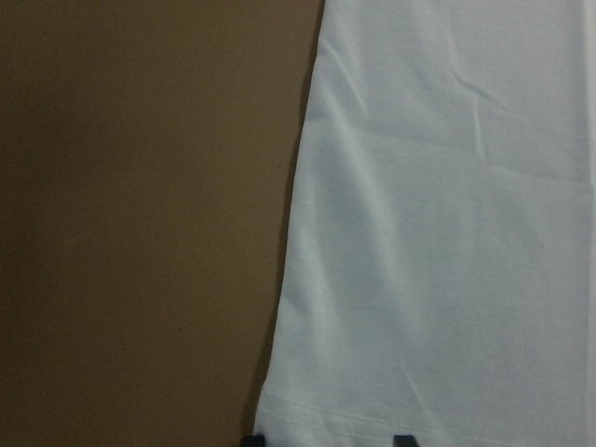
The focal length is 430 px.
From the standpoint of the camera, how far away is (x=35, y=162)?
6.40 inches

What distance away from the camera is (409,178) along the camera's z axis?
0.19 metres

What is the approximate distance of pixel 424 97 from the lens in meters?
0.20

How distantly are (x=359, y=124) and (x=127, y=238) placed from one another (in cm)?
10.8

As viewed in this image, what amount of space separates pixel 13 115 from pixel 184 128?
0.209 ft

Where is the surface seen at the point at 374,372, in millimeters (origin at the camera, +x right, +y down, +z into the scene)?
(30, 57, 169)

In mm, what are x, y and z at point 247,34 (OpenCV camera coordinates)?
(-23, -85, 191)

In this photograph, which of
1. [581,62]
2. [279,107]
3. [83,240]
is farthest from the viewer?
[581,62]

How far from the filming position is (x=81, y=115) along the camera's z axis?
17.0 centimetres

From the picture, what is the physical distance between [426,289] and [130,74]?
150 millimetres

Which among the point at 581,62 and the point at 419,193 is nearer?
the point at 419,193

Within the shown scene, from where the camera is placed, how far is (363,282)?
0.18 m

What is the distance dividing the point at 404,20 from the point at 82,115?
0.15m

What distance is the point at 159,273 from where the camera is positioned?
16.2 centimetres

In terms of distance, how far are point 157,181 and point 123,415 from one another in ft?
0.28

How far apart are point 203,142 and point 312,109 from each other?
4.9cm

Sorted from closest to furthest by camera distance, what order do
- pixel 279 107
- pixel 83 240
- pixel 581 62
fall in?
pixel 83 240
pixel 279 107
pixel 581 62

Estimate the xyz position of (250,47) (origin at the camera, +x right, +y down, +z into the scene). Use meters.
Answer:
(-0.021, -0.079, 0.190)

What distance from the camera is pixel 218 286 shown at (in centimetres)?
16.5

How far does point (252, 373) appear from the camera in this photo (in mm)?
161

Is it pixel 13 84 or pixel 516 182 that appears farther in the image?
pixel 516 182

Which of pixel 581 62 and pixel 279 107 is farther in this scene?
pixel 581 62

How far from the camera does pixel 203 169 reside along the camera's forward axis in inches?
6.86
